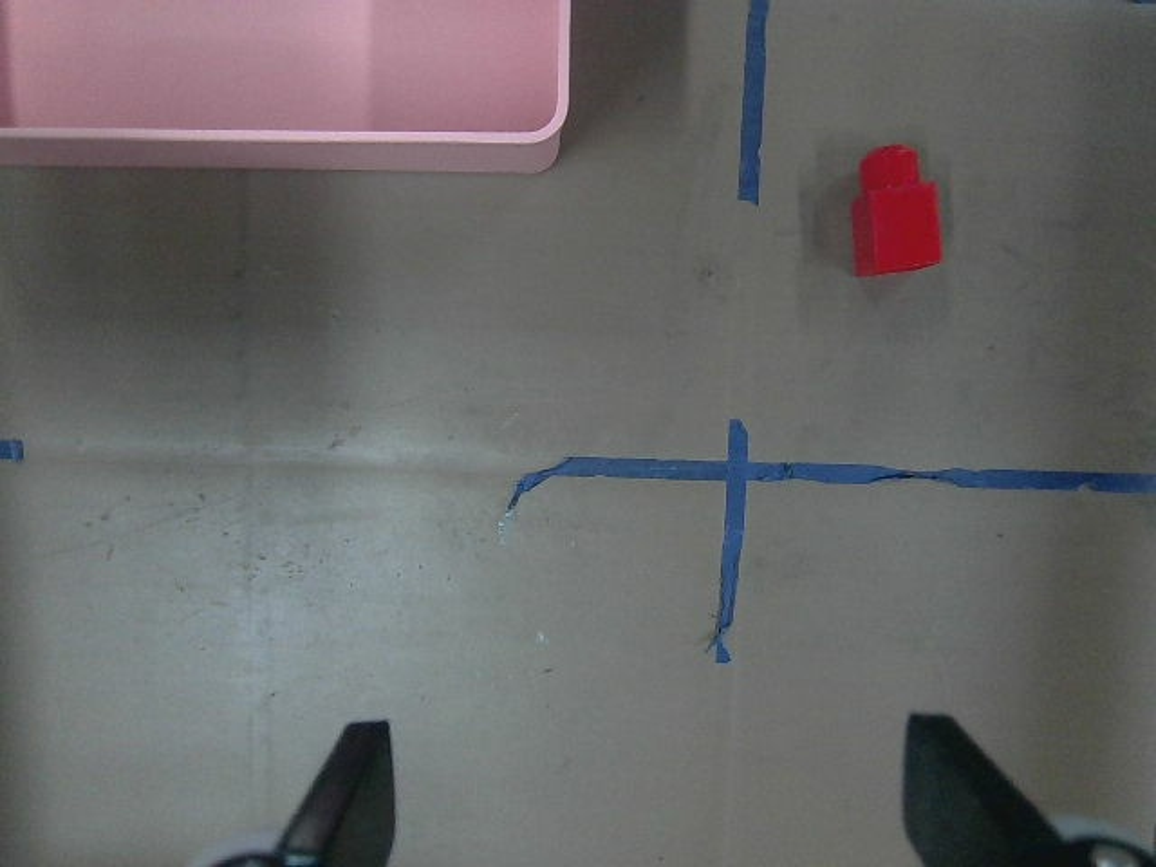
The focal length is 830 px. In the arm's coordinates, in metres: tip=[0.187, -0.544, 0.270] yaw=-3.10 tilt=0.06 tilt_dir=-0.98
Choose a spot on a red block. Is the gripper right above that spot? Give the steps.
Red block: pixel (898, 214)
Spot straight below the gripper: (624, 523)
Gap right in the image ≈ 0.127 m
Gap up in the image ≈ 0.149 m
Image right, in the arm's axes = (cos(yaw), sin(yaw)) = (cos(-3.10), sin(-3.10)) = (-0.999, -0.042)
Image up, in the arm's axes = (-sin(yaw), cos(yaw)) = (0.042, -0.999)
Move = gap right * image right + gap up * image up = 0.127 * (-0.999, -0.042) + 0.149 * (0.042, -0.999) = (-0.121, -0.154) m
Target = tip + move = (0.187, -0.544) + (-0.121, -0.154) = (0.066, -0.698) m
Distance to move = sqrt((-0.121)^2 + (-0.154)^2) = 0.196 m
Lined up (within 0.02 m)? 0.196 >= 0.02, so no
